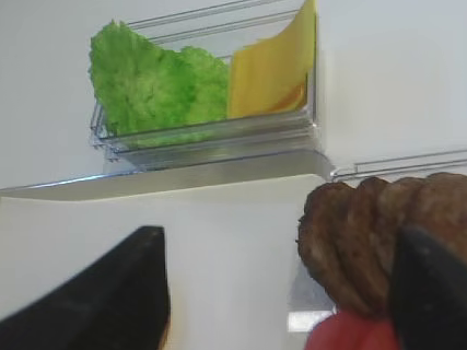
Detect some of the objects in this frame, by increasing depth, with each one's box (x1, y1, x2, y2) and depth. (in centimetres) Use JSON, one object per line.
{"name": "brown burger patty", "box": [337, 177, 389, 312], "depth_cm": 33.2}
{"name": "brown burger patty", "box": [373, 177, 424, 273], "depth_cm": 35.0}
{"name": "brown burger patty", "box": [297, 183, 372, 315], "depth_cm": 35.1}
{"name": "green lettuce", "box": [90, 22, 229, 136], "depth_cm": 49.1}

